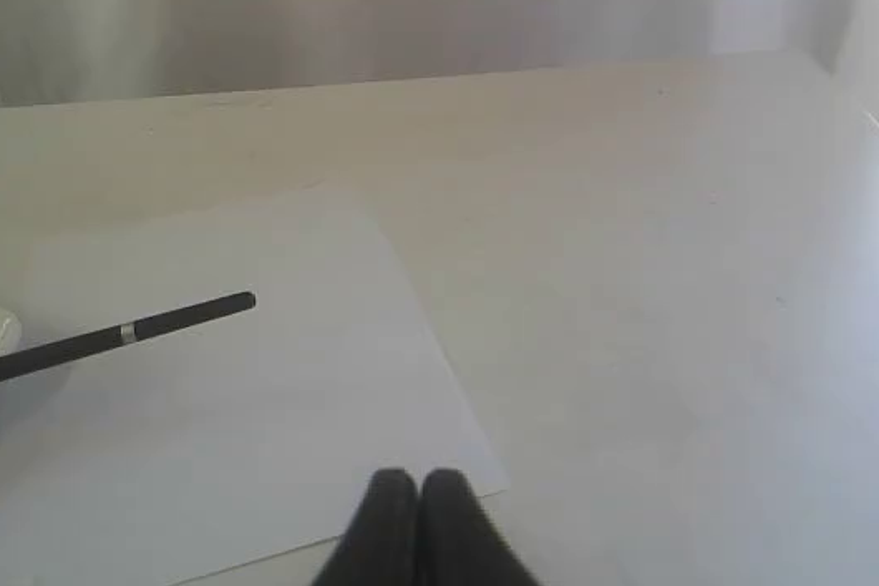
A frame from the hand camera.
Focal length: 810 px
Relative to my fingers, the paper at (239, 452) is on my left.
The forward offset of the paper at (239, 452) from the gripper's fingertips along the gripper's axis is 0.215 metres.
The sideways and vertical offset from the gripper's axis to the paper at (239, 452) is 0.071 metres left and 0.108 metres down.
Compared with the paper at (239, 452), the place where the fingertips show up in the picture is lower.
